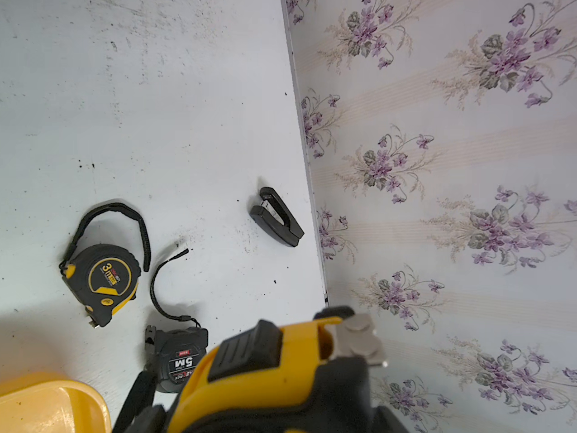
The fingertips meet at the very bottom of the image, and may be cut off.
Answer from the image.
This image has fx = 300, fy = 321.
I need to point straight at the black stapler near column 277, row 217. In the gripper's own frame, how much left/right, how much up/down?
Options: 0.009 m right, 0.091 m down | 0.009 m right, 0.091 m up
0.009 m right, 0.091 m down
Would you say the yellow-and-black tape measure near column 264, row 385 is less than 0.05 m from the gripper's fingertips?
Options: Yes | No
Yes
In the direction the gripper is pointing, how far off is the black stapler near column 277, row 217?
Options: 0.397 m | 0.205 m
0.397 m
